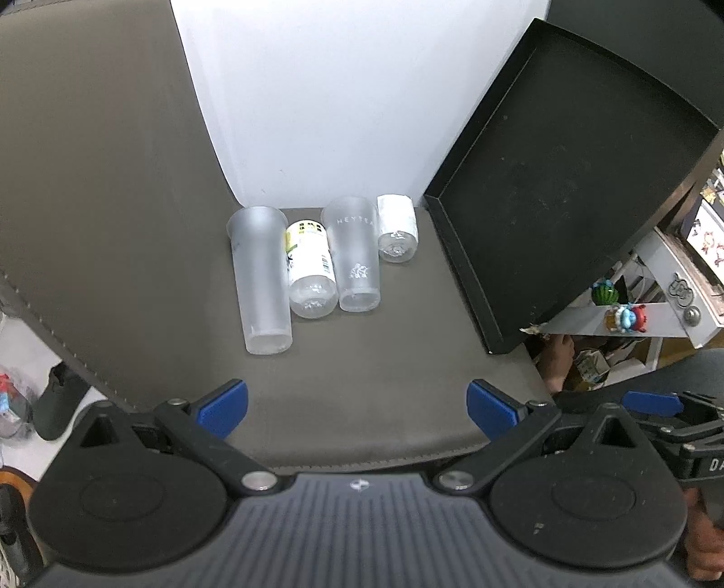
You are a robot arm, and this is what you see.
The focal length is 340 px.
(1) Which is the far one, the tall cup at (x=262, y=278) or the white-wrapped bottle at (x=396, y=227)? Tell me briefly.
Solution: The white-wrapped bottle is deeper.
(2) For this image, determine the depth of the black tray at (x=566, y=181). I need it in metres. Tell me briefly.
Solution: 0.310 m, roughly.
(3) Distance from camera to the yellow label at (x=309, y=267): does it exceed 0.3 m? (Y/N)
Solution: Y
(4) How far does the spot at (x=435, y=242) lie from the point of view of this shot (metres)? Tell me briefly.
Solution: It's about 0.545 m away.
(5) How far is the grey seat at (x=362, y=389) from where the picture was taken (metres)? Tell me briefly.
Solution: Approximately 0.369 m.
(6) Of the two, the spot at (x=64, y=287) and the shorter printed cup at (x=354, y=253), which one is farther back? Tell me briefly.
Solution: The shorter printed cup at (x=354, y=253), by depth.
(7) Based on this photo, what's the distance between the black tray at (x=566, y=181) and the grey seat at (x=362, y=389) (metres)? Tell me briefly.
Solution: Best guess: 0.335 m.
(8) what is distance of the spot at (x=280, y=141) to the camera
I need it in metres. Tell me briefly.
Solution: Roughly 0.465 m from the viewpoint.
